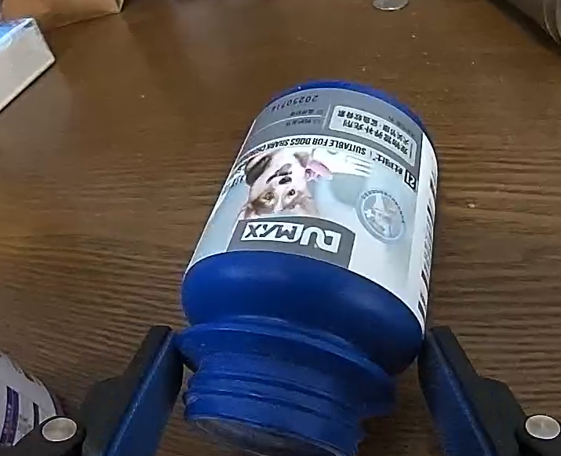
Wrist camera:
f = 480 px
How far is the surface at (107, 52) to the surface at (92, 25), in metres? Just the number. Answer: 0.099
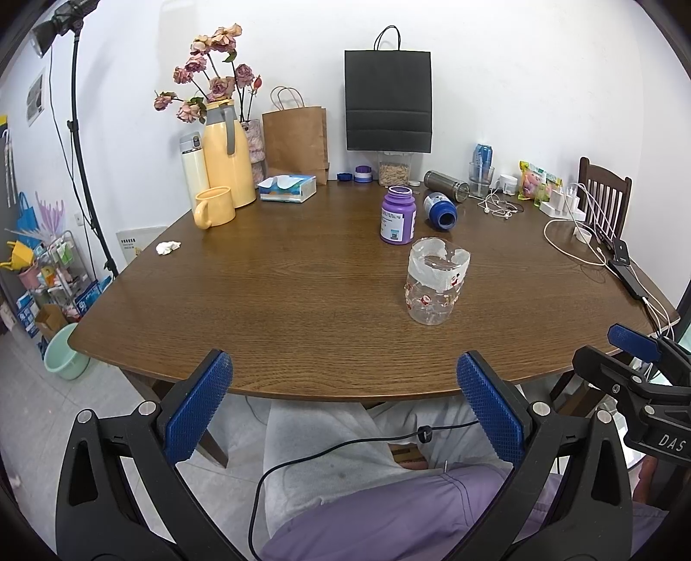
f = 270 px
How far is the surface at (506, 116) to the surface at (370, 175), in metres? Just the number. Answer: 0.579
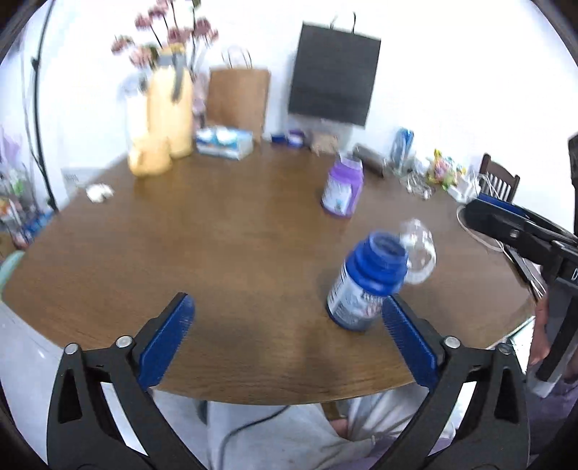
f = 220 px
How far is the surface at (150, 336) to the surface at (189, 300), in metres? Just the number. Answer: 0.036
